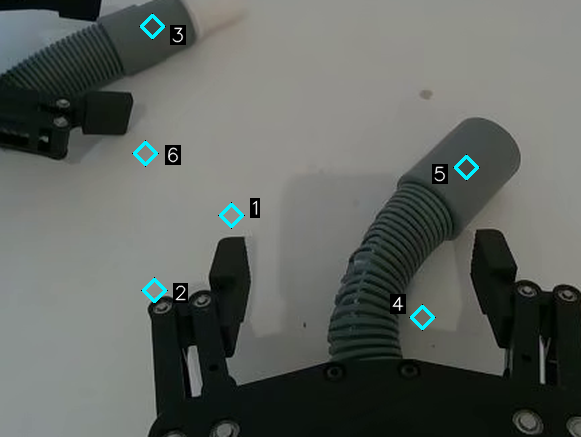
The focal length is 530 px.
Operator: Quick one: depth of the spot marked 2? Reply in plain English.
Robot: Depth: 18.8 centimetres.
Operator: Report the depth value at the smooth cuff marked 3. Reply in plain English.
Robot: Somewhere near 23.4 centimetres.
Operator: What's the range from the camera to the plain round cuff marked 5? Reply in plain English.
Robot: Maybe 17.2 centimetres.
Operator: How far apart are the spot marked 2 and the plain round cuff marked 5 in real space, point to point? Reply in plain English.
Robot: Approximately 11.4 centimetres.
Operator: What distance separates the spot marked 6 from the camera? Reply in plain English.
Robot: Around 22.0 centimetres.
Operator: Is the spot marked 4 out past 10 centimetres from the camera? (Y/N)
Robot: Y
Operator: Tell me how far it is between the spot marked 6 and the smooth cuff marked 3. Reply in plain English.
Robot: I'd say 6.0 centimetres.
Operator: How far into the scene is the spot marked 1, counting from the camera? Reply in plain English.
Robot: It's about 20.2 centimetres away.
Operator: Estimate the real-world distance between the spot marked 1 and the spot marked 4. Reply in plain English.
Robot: About 7.9 centimetres.
